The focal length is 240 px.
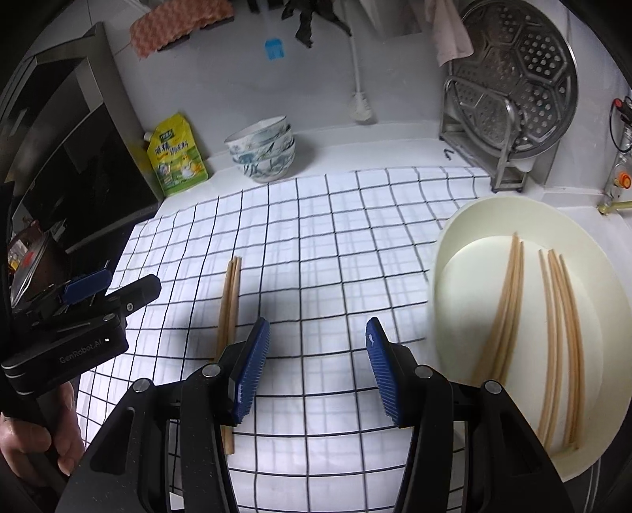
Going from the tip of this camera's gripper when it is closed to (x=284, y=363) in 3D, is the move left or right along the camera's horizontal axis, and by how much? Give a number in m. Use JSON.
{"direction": "left", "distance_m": 0.033}

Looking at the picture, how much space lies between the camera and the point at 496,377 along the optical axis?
0.15 meters

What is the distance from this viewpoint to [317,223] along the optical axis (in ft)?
1.08

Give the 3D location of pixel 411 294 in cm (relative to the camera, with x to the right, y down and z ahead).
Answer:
(10.0, 2.7, 24.4)

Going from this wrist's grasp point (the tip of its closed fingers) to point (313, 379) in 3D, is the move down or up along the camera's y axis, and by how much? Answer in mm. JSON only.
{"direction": "down", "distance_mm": 65}

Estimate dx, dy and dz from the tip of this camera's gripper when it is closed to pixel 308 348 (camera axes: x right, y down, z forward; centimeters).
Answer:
(-1.0, 4.1, 9.9)

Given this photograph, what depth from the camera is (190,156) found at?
1.445 feet

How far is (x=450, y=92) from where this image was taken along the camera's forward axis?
34.3 centimetres

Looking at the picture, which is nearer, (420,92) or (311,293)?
(311,293)

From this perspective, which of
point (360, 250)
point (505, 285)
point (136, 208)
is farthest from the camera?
point (136, 208)

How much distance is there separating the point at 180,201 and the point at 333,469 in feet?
1.76

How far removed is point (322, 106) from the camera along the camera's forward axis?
413 millimetres

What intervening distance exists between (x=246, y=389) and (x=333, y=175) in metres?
0.34

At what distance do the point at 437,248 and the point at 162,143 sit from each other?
566mm

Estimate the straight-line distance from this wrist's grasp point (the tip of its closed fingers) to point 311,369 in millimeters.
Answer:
103

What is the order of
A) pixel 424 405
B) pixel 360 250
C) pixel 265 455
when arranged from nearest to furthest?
pixel 424 405 → pixel 265 455 → pixel 360 250

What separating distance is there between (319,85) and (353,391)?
504mm

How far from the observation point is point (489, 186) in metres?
0.31

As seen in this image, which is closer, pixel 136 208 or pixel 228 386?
pixel 228 386

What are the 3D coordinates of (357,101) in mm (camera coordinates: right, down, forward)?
(79, -333, 394)

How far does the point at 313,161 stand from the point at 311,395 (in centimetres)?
40.9

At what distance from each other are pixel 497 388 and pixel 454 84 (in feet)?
1.74

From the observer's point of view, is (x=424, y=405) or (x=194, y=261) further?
(x=194, y=261)

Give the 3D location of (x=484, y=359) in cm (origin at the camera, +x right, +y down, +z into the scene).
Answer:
(14.6, 7.9, 16.4)

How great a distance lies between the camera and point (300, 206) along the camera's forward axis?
35.4cm

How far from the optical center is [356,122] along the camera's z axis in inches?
17.42

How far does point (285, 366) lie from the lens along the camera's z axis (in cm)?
21.9
